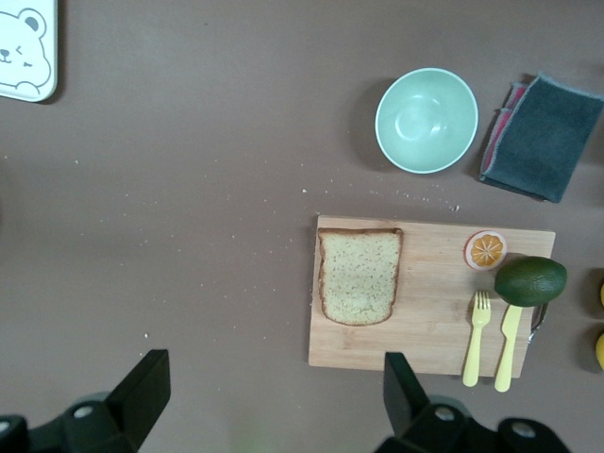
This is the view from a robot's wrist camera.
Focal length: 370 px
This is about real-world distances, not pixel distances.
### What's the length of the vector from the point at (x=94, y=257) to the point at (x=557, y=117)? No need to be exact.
Around 67 cm, point to point.

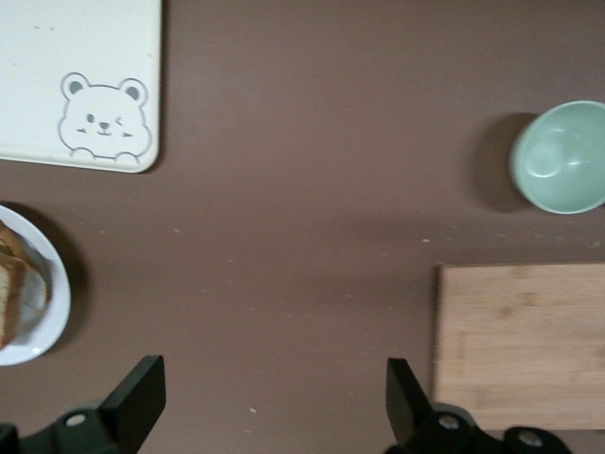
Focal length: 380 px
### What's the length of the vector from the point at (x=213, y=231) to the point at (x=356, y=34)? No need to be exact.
Around 30 cm, point to point.

